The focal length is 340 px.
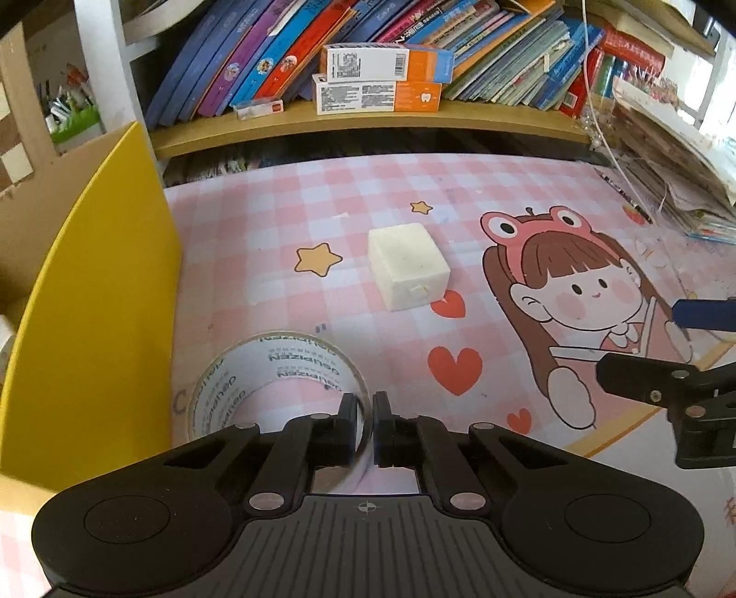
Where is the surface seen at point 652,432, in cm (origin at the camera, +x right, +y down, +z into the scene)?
(20.0, 8.1, 17.0)

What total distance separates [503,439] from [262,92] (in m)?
0.424

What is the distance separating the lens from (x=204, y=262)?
0.803ft

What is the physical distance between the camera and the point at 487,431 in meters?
0.087

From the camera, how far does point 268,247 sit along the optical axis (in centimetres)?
25.5

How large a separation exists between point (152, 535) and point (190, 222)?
0.951 ft

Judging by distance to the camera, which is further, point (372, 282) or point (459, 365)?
point (372, 282)

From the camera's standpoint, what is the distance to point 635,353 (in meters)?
0.210

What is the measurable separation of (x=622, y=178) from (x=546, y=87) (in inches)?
7.28

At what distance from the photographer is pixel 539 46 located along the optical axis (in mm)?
327

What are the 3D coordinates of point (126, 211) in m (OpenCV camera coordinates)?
(-0.133, -0.059, 0.148)

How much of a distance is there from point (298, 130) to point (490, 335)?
287 millimetres

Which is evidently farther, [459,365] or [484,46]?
[484,46]

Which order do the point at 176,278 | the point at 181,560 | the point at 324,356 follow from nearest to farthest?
the point at 181,560
the point at 324,356
the point at 176,278

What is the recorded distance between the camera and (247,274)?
0.238m

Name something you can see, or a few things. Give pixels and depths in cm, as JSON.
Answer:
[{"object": "yellow container", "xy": [106, 299], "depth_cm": 12.2}, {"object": "pink-checked desk", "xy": [506, 193], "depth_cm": 32.1}]

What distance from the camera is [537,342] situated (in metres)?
0.213

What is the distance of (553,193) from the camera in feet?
1.092
